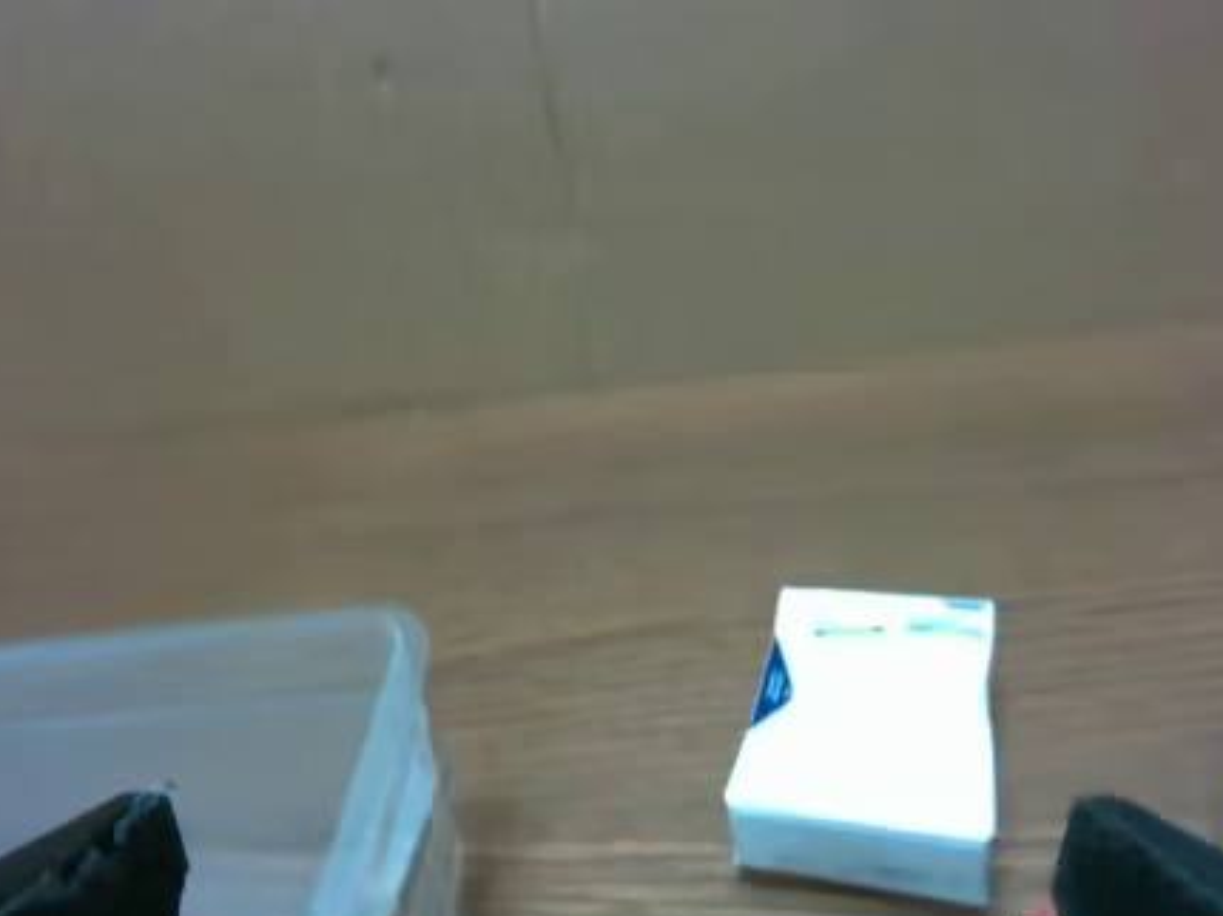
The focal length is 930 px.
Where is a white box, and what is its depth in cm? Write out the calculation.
Pixel: (863, 766)
Edges: (747, 736), (994, 752)
Size in pixels = √((994 - 747)² + (752 - 736)²) = 248 px
Actual size ≈ 7.8 cm
Distance from the camera = focal length · actual size / size in pixels = 930 · 7.8 / 248 = 29.2 cm
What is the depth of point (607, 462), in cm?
56.4
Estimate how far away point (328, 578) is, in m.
0.508
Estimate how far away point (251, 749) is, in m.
0.342
